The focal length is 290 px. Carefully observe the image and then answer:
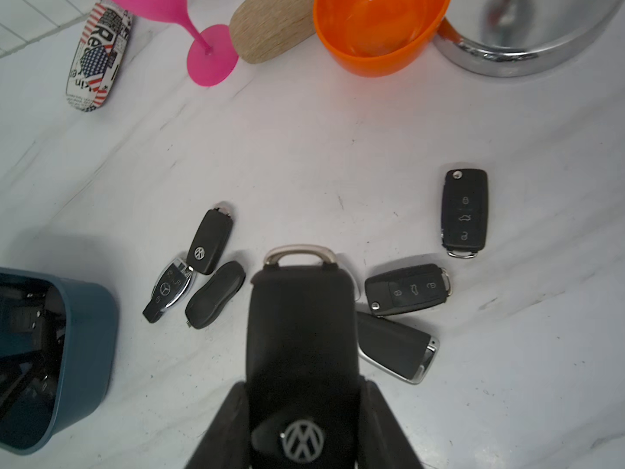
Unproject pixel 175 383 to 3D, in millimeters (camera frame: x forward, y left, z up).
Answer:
(311, 149, -150)

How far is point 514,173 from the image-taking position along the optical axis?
0.828 feet

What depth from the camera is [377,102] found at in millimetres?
293

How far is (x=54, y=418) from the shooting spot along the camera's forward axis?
0.266 meters

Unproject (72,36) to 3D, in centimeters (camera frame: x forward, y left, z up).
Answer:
(44.2, 37.6, 28.9)

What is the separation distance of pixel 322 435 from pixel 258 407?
0.020 meters

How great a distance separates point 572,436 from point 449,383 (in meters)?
0.084

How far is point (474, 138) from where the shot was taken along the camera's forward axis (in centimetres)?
26.5

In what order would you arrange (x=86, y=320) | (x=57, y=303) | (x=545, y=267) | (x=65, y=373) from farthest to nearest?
1. (x=57, y=303)
2. (x=86, y=320)
3. (x=65, y=373)
4. (x=545, y=267)

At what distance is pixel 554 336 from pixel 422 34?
0.239 metres

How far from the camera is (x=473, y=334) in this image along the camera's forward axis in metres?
0.244

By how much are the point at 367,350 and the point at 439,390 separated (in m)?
0.065

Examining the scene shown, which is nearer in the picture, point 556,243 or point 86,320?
point 556,243

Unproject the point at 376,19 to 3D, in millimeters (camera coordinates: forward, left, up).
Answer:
(284, -62, 195)

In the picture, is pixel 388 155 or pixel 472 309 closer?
pixel 472 309

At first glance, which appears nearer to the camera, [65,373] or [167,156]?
[65,373]

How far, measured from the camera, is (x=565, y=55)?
9.55 inches

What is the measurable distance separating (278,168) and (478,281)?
0.703 ft

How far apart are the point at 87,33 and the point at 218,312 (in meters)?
0.384

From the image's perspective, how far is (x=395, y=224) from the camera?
0.896ft

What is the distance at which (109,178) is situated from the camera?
1.239 ft

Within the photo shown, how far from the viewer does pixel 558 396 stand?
0.735ft

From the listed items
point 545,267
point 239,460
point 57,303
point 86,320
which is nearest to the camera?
point 239,460
